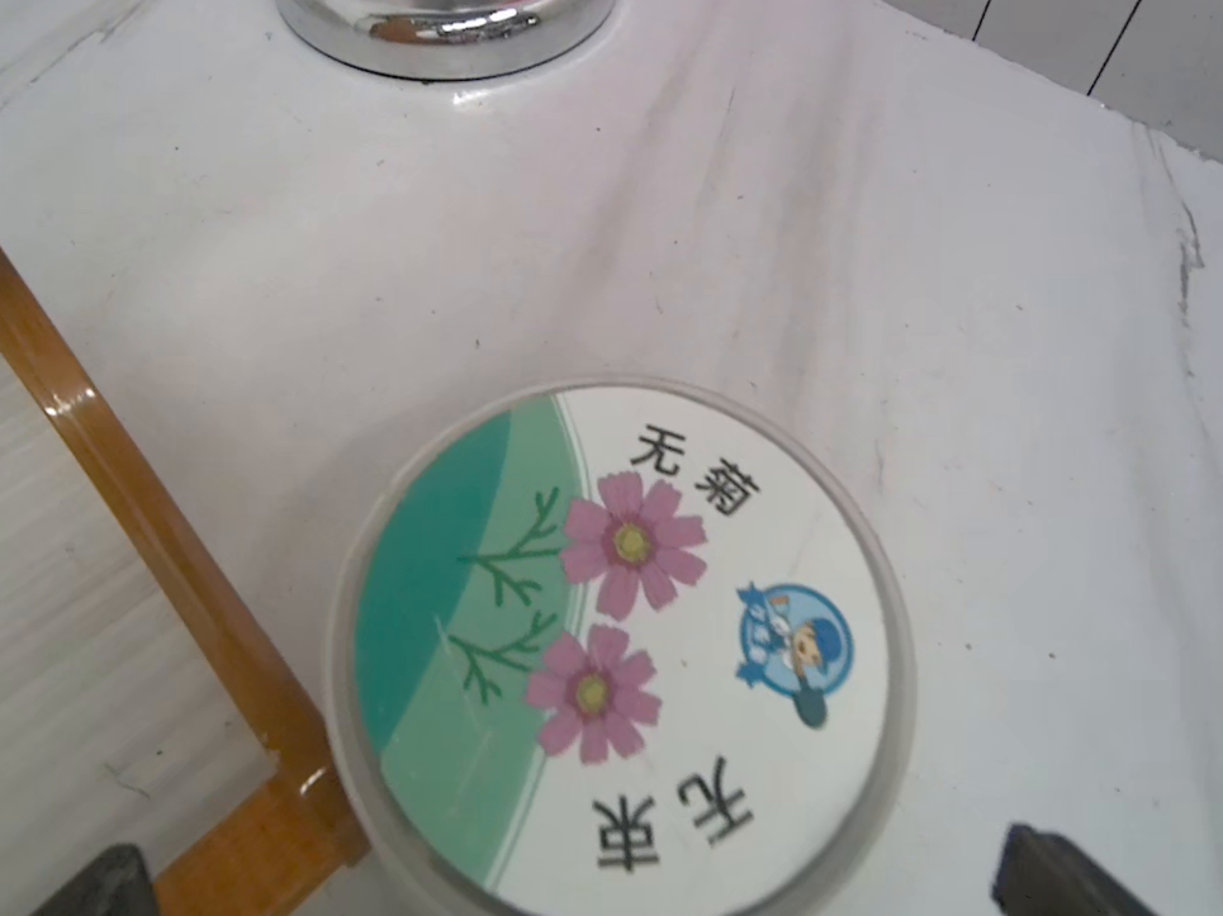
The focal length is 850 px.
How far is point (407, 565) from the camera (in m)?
0.122
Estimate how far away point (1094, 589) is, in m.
0.212
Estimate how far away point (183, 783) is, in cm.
17.8
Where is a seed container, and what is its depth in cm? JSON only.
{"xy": [627, 669], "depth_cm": 11.2}
